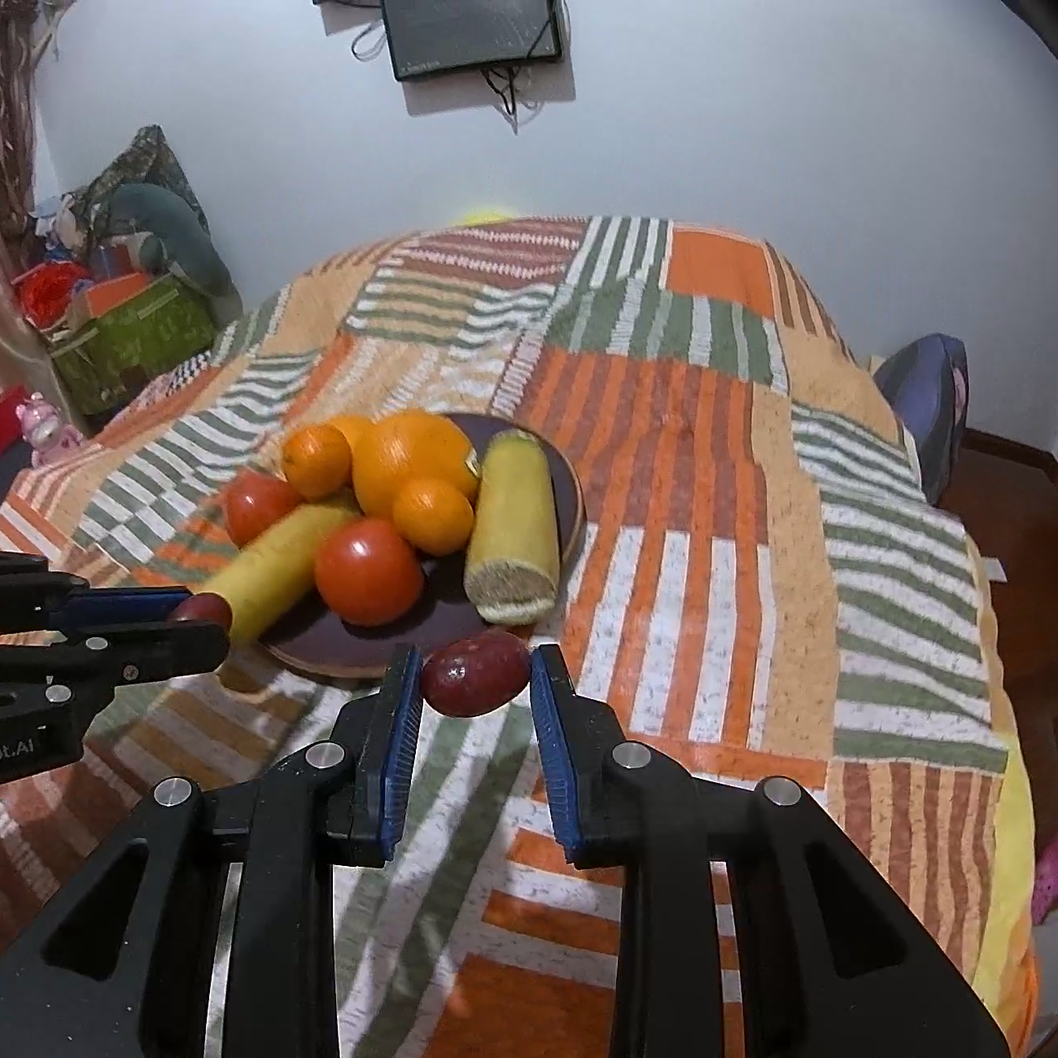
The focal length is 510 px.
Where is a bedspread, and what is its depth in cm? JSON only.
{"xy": [772, 604], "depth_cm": 19.3}
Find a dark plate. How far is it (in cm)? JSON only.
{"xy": [312, 640], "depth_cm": 22.8}
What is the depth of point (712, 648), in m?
0.19
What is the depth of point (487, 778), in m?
0.17
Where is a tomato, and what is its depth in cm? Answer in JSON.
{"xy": [365, 570], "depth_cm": 20.8}
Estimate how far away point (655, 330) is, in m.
0.37
